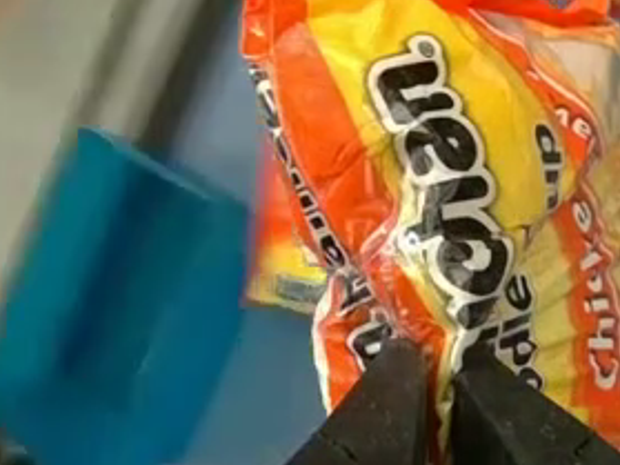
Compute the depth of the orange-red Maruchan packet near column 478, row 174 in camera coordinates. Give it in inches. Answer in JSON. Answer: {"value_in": 3.9}
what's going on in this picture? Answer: a dark gripper is at an orange and yellow maruchan chicken ramen packet, with part of another orange and yellow item behind it and a blurry teal bin-like object on the left.
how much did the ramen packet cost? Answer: can't tell from the photo
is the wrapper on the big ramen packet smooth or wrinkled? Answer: it looks wrinkled.
